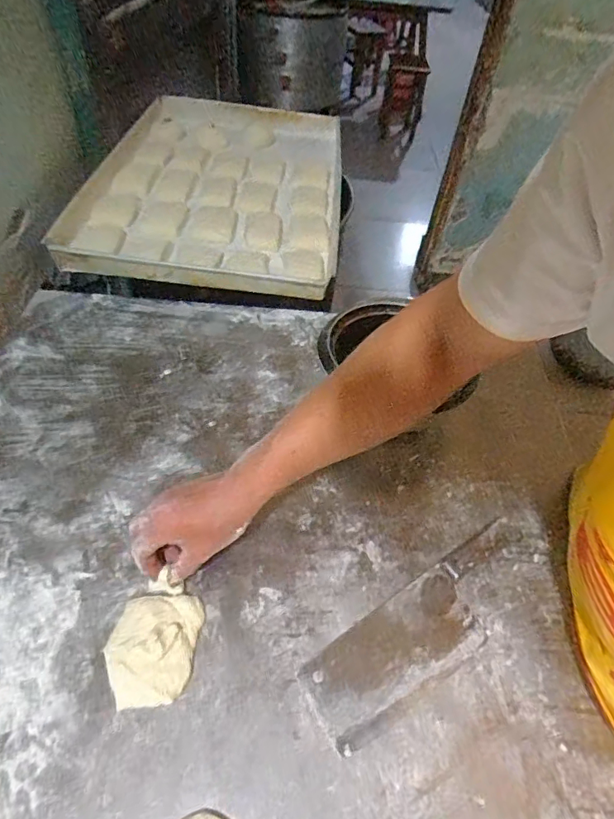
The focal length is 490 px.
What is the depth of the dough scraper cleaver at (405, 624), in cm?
46.7
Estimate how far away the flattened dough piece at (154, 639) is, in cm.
44.1
